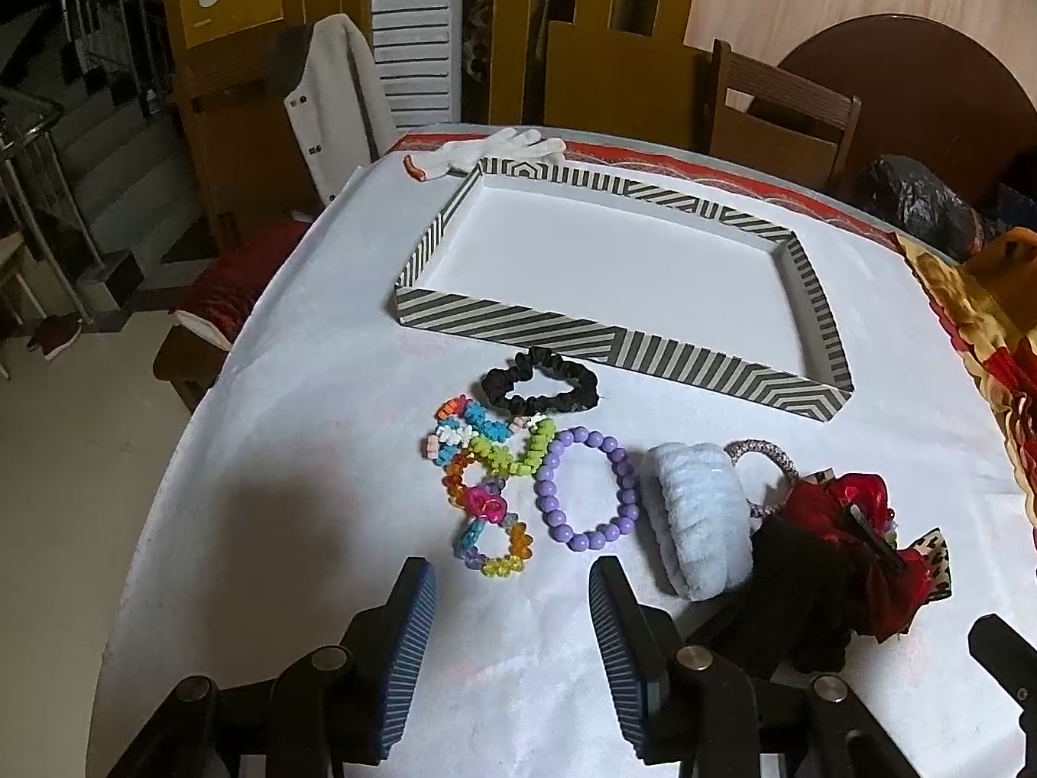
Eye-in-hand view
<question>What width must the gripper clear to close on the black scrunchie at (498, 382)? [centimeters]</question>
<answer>7.2 centimeters.</answer>
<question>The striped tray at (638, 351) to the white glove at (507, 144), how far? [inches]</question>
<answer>14.9 inches.</answer>
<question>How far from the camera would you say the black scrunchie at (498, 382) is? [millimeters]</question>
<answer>281 millimeters.</answer>
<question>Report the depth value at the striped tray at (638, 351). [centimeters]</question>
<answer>28.9 centimeters.</answer>
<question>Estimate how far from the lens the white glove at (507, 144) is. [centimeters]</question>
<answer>48.9 centimeters.</answer>
